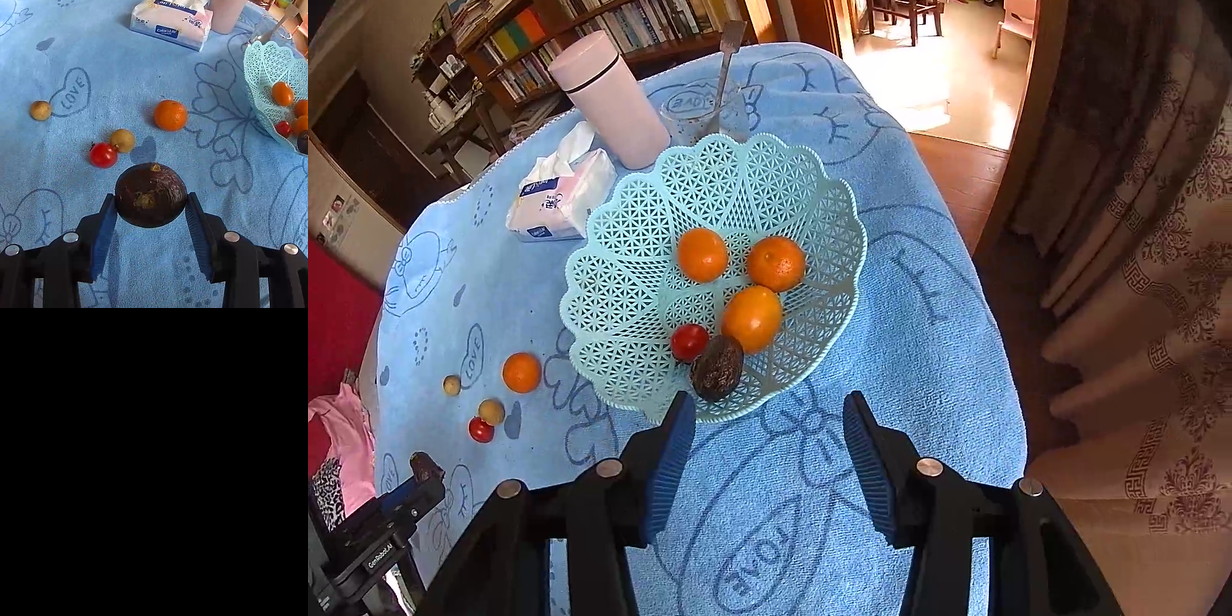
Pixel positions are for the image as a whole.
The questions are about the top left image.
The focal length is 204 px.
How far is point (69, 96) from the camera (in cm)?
25.0
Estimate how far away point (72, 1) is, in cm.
33.0
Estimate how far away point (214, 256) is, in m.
0.065
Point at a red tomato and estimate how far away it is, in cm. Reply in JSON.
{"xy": [103, 155], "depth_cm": 20.5}
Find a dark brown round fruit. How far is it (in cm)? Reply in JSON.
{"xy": [151, 194], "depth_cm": 10.9}
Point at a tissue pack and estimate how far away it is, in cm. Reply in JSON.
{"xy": [170, 18], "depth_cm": 27.5}
